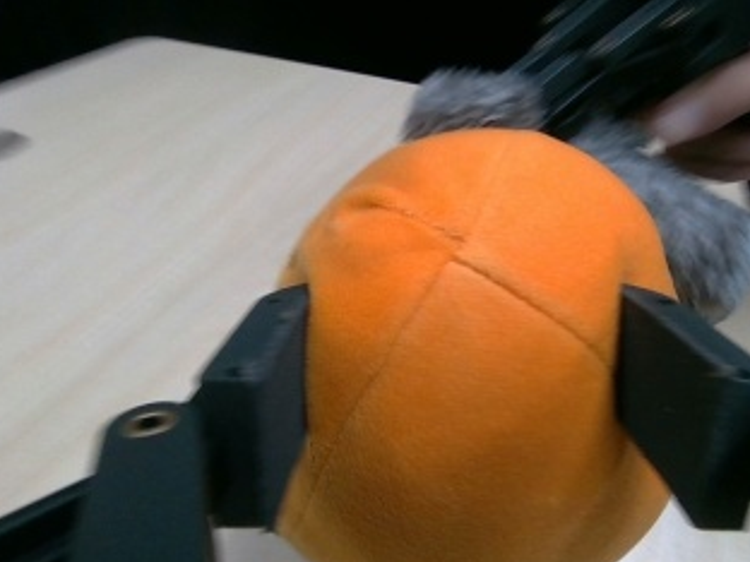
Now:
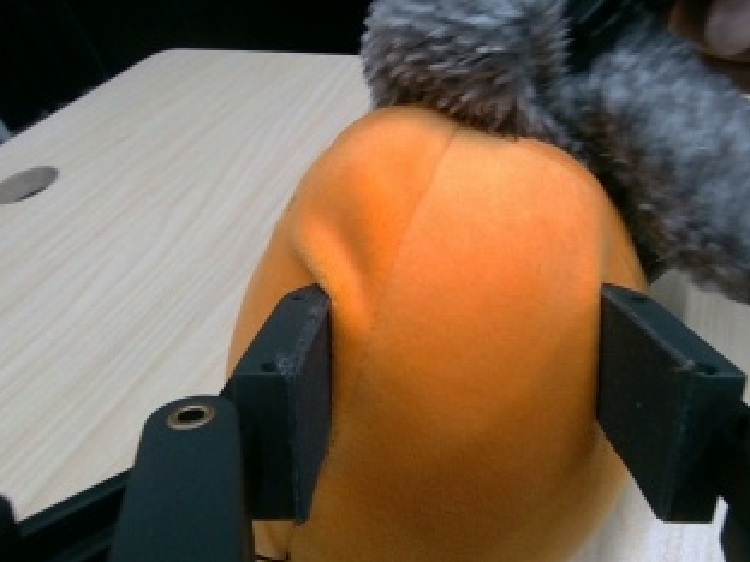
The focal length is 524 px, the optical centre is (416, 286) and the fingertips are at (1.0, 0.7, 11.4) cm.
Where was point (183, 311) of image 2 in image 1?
[159, 288]
